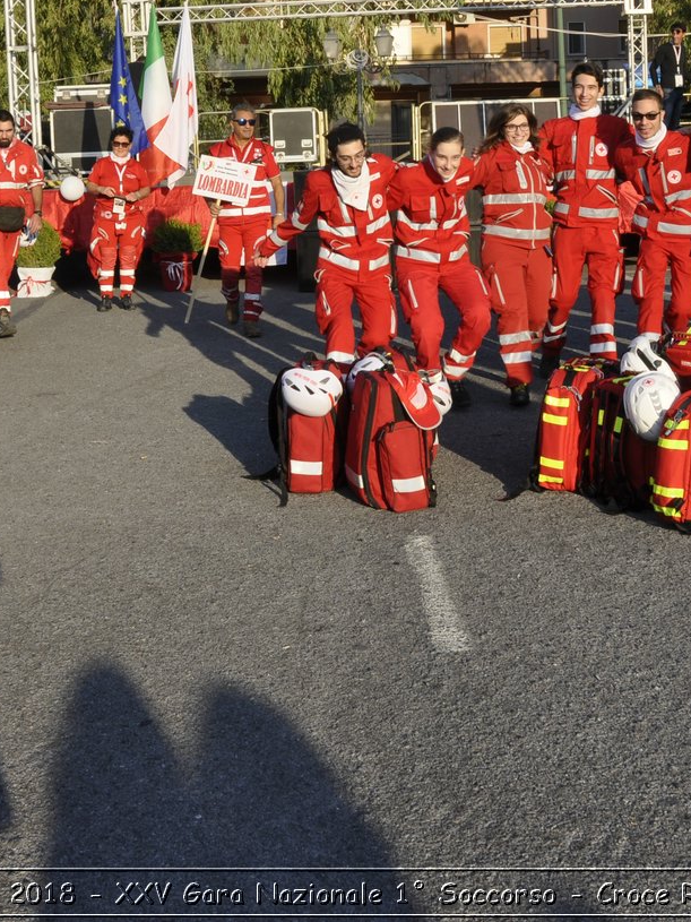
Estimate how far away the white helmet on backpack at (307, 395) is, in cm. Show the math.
Endpoints: (280, 389), (343, 389)
Actual size ≈ 32.7 cm
Size in pixels = 343 − 280 = 63 px
Focal length ≈ 1390 px
Depth = focal length × actual size ÷ size in pixels = 1390 × 32.7 ÷ 63 = 721.5 cm
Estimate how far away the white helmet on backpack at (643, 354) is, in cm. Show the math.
Endpoints: (620, 369), (672, 370)
Actual size ≈ 27.2 cm
Size in pixels = √((672 − 620)² + (370 − 369)²) = 52 px
Depth = focal length × actual size ÷ size in pixels = 1390 × 27.2 ÷ 52 = 727.1 cm
